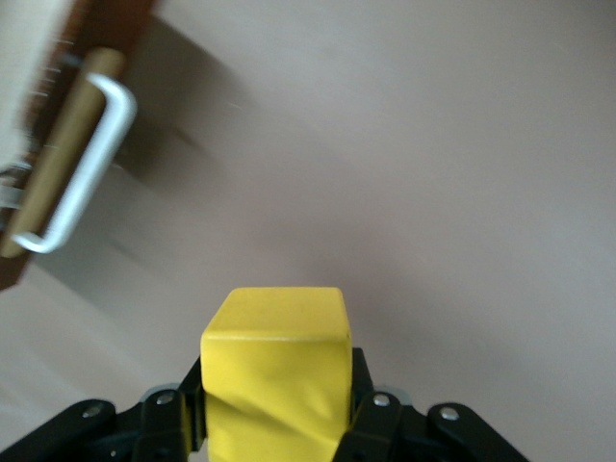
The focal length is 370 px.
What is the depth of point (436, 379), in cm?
46.0
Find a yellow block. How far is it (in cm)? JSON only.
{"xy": [276, 361], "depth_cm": 11.9}
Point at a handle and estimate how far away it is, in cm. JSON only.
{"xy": [120, 110], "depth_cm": 29.7}
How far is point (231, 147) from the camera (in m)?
0.430
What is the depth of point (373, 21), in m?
0.385
